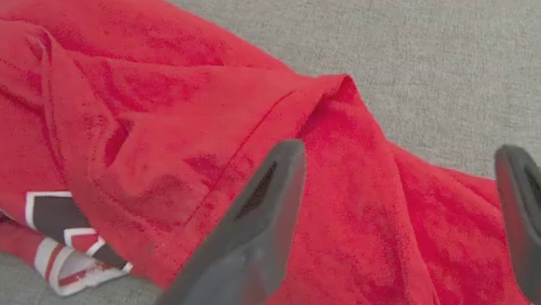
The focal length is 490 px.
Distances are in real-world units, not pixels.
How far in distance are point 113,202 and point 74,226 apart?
19 mm

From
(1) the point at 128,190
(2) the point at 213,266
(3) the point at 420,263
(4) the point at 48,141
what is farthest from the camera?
(4) the point at 48,141

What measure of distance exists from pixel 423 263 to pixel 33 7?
228 mm

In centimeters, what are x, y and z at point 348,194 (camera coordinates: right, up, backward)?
(3.2, -1.8, -19.8)

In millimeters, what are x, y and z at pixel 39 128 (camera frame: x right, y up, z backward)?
(-97, 11, -235)

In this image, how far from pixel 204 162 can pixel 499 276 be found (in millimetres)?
122

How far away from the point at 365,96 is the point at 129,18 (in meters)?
0.126

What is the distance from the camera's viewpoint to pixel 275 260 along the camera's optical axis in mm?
90

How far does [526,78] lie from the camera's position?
26.0cm

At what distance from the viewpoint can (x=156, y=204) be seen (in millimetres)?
207

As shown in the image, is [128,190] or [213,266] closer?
[213,266]

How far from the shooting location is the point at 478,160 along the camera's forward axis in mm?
231

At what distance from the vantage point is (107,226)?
0.699 ft

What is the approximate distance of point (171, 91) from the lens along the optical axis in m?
0.231

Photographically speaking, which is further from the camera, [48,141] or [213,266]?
[48,141]

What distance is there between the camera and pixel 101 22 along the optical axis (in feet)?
0.861

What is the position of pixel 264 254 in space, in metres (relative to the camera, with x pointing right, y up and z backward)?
(0.000, -0.017, -0.086)

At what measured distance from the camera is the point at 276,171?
3.89 inches

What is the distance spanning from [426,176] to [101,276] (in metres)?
0.141

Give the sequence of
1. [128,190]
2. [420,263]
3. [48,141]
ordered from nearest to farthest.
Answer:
[420,263]
[128,190]
[48,141]

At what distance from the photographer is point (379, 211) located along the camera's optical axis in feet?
0.625

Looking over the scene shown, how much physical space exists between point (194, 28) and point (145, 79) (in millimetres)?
42
